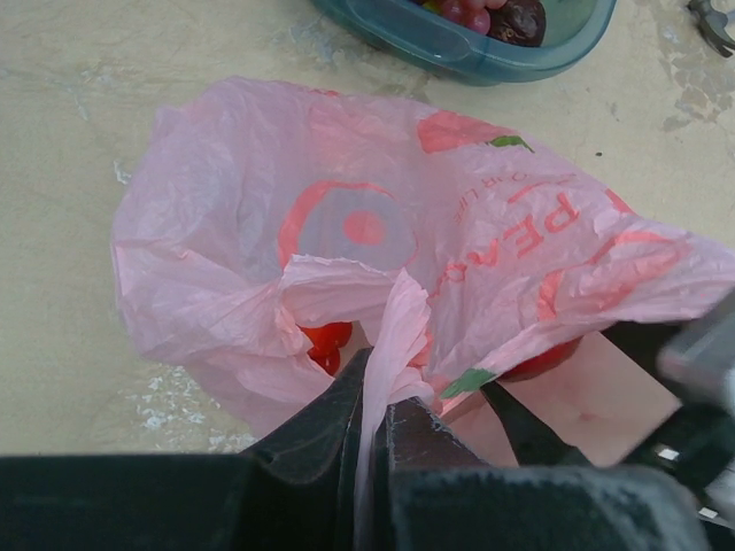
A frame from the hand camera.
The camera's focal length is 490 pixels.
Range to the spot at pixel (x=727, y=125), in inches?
17.2in
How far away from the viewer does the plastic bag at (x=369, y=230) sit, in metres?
0.262m
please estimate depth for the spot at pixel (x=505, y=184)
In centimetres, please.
23.6cm
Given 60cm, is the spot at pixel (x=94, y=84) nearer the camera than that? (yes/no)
yes
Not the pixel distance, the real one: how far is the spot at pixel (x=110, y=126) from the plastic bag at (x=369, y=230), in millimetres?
198mm
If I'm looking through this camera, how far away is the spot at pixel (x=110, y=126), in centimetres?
33.5cm
